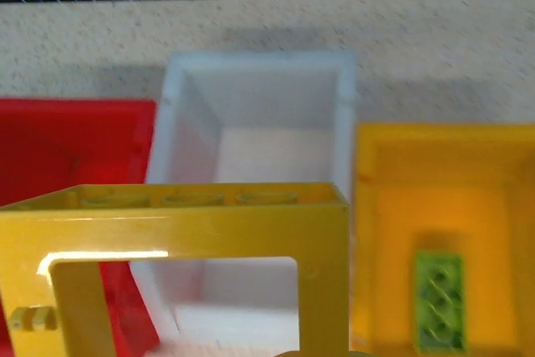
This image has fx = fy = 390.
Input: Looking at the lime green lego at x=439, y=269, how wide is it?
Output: 3.0 centimeters
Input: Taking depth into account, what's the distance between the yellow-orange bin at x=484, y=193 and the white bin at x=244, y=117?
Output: 19.0 centimeters
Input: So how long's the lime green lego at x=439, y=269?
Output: 6.2 centimeters
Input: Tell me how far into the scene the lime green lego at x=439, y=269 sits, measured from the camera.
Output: 25.4 centimeters
